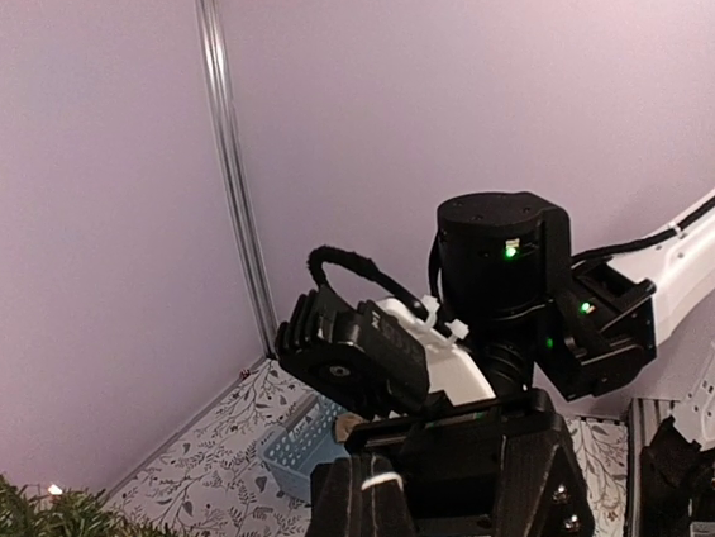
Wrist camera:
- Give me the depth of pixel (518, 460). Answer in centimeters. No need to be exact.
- I'd say 13 cm.
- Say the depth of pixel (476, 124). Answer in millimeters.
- That's 570 mm.
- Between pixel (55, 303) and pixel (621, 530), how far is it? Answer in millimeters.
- I get 816 mm.
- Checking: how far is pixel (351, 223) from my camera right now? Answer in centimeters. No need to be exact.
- Its depth is about 73 cm.
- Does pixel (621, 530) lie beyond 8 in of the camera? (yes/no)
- yes
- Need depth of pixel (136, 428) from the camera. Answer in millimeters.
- That's 631 mm.
